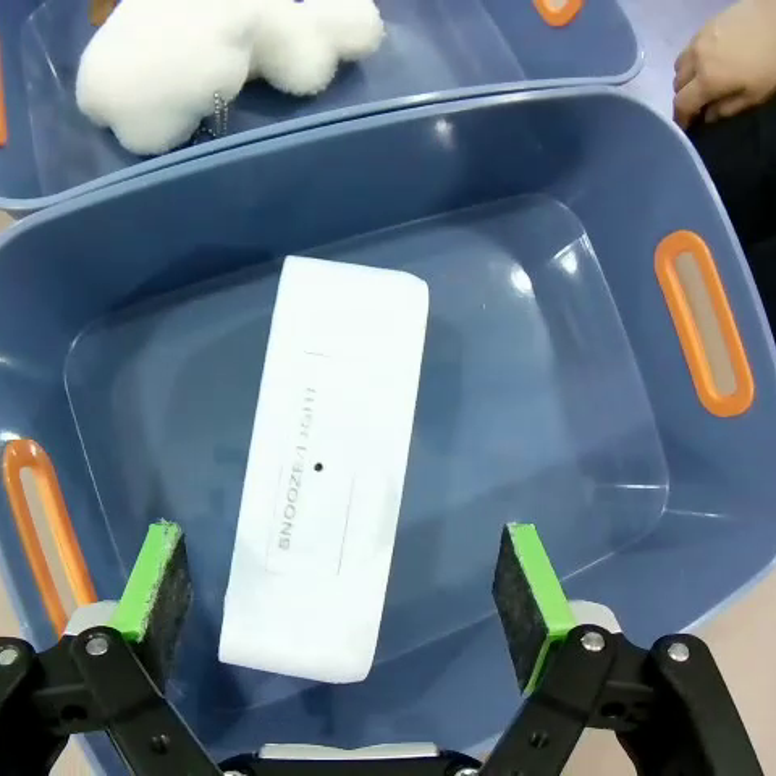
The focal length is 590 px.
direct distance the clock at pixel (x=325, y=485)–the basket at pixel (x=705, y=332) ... 0.178 m.
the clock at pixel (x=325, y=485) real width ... 0.046 m.
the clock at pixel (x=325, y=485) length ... 0.129 m.
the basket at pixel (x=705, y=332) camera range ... 0.213 m.
